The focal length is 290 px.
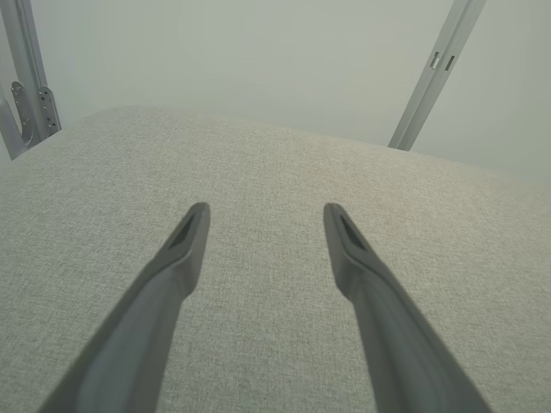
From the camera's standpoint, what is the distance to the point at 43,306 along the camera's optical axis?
0.170 meters

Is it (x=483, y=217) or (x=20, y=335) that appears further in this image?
(x=483, y=217)

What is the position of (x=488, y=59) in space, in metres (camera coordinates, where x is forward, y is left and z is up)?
(0.677, -0.513, 0.356)

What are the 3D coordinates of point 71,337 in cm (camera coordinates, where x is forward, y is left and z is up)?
(16.1, 12.3, -7.9)

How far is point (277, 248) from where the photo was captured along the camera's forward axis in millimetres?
240

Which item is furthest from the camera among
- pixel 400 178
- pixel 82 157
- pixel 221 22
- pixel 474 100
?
pixel 474 100

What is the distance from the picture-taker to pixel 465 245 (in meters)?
0.289

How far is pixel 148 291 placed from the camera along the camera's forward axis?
69 mm

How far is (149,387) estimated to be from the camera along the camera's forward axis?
6.1cm

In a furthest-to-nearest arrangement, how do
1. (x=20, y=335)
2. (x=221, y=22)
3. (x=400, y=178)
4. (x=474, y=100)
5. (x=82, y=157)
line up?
(x=474, y=100), (x=221, y=22), (x=400, y=178), (x=82, y=157), (x=20, y=335)

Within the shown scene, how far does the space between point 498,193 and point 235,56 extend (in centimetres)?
59.4

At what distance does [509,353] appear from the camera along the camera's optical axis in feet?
0.691

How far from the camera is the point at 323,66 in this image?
680 mm

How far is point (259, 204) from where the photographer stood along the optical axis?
27.9 centimetres

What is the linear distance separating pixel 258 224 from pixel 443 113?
2.400ft

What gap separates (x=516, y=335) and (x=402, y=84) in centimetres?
64.6

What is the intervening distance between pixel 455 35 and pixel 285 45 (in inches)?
15.42

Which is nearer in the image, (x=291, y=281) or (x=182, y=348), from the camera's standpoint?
(x=182, y=348)

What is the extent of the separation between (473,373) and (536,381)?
49mm

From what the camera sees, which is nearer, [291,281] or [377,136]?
[291,281]

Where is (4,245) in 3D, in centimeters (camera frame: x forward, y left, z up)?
(19.6, 20.5, -3.0)

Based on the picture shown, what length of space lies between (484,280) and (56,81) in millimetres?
965

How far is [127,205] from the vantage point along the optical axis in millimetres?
248
